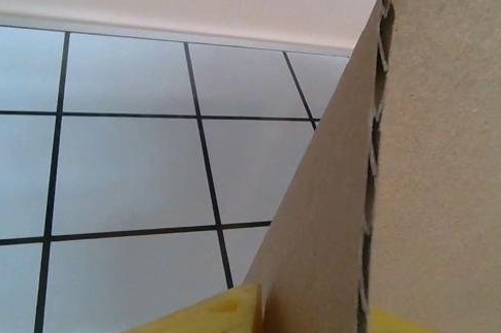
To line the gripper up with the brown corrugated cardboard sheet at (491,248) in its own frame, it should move 79 millimeters right and 26 millimeters down.
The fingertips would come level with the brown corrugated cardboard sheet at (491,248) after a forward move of 53 millimeters.
